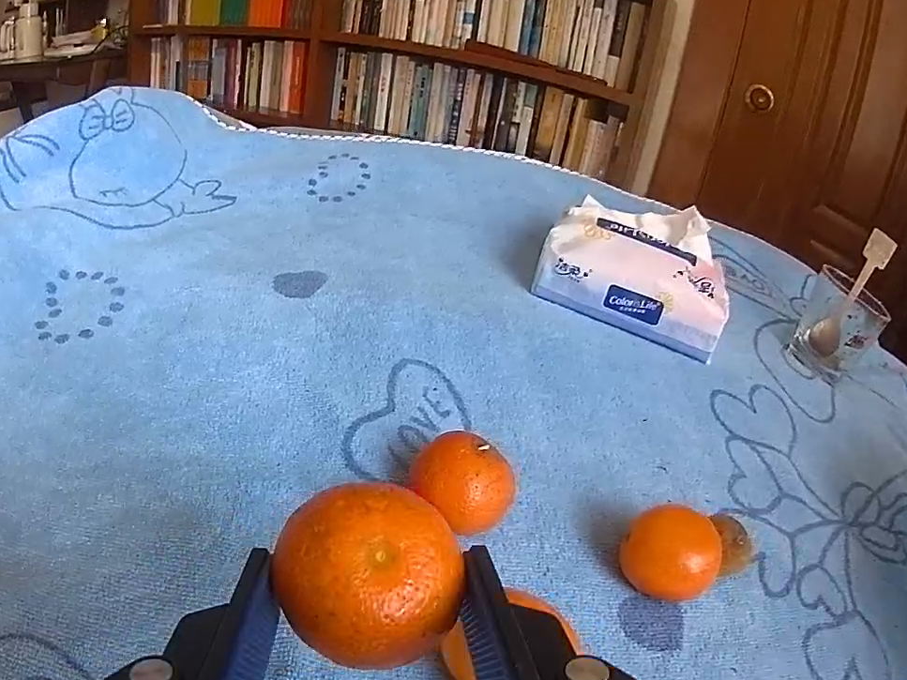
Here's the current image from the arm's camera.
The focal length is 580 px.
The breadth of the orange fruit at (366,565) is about 3.6 centimetres.
